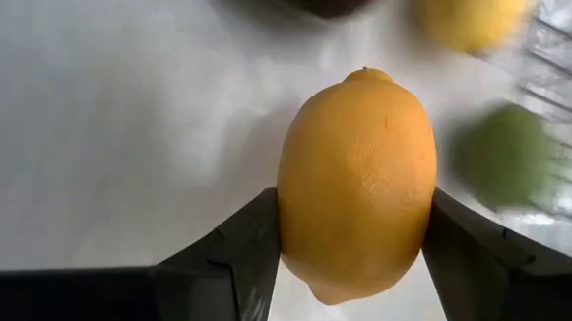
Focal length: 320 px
Estimate the actual length of the yellow lemon. -> Approximately 0.070 m.
Could a parallel gripper set to 0.035 m close around the yellow lemon? (yes/no) -> No.
The yellow lemon — depth? -> Approximately 0.082 m.
